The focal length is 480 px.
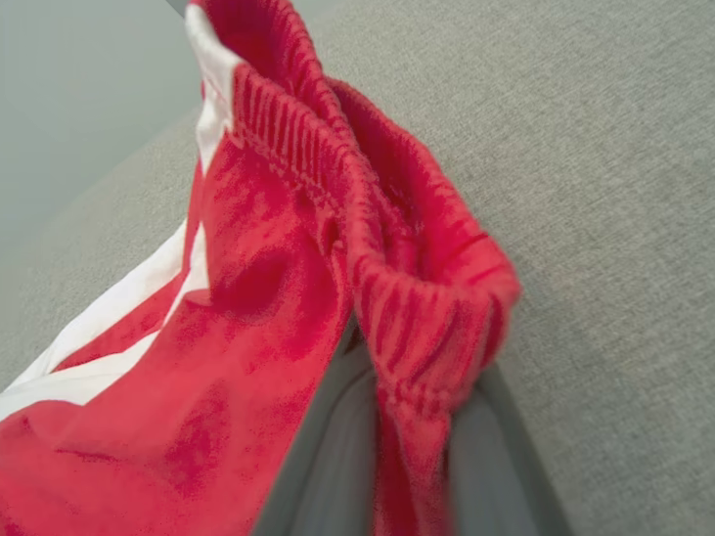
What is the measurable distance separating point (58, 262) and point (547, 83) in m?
0.317

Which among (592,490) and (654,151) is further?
(654,151)

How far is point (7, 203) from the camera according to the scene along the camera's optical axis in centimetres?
70.0

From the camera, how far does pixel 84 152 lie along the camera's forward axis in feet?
2.175

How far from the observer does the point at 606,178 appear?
5.64 inches

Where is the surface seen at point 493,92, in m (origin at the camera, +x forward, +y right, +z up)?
(0.188, 0.055, 0.071)

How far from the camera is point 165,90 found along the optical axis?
620mm

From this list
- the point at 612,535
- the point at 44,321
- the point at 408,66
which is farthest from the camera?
the point at 44,321

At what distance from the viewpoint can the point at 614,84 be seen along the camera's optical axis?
0.158m

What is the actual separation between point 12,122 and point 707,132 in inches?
29.36

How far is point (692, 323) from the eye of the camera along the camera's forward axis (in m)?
0.114

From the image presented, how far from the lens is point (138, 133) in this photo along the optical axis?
2.145ft

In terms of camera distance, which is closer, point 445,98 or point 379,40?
point 445,98

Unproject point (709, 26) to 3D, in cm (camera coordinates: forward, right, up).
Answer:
(15.0, 12.0, 8.2)

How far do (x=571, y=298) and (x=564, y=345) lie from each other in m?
0.014

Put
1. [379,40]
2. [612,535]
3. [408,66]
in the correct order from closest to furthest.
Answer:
1. [612,535]
2. [408,66]
3. [379,40]

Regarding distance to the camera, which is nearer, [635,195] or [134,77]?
[635,195]

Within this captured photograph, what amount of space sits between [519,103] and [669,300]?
9.4 centimetres

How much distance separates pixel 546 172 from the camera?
156 mm

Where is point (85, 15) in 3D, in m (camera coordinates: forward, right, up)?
(0.551, -0.312, 0.290)

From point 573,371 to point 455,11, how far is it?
0.628ft

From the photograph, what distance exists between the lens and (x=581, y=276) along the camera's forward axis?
134 mm

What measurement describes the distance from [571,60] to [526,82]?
0.018m
